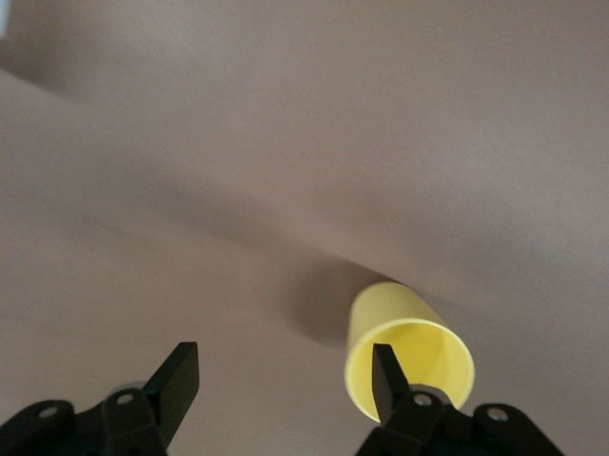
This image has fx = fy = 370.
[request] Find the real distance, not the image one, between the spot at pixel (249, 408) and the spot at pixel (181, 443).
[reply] 78 millimeters.
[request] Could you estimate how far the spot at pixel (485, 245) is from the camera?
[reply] 277 millimeters.
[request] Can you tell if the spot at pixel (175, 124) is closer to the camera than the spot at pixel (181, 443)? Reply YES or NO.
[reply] YES.
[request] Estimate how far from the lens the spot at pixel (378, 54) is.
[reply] 247 millimeters.
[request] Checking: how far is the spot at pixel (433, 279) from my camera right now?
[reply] 285 millimeters.
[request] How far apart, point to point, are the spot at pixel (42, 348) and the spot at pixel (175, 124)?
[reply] 230 millimeters.
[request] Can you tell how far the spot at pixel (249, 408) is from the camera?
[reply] 323 millimeters.
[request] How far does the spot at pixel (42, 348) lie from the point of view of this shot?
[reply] 317 millimeters.
